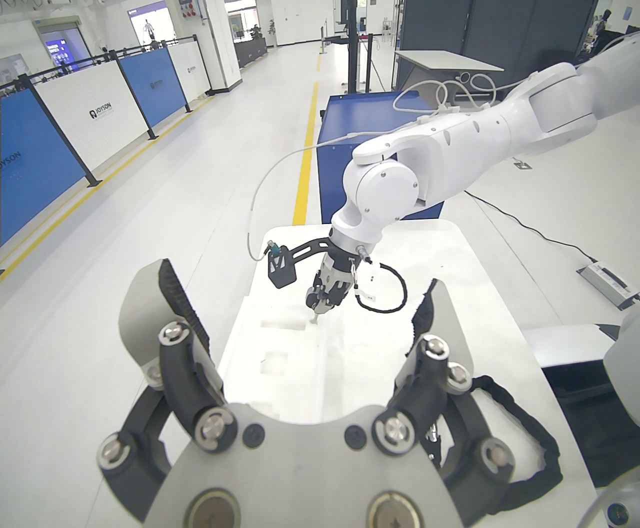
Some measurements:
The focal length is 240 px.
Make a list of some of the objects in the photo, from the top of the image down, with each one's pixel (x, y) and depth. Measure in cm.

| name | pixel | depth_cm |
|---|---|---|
| wall display screen | [153, 21] | 416.6 |
| black partition panel | [427, 24] | 279.6 |
| black partition panel | [247, 51] | 559.6 |
| white barrier panel | [186, 59] | 428.9 |
| white table | [424, 62] | 195.5 |
| blue barrier panel | [151, 76] | 346.6 |
| white barrier panel | [95, 107] | 262.8 |
| white table | [289, 368] | 44.4 |

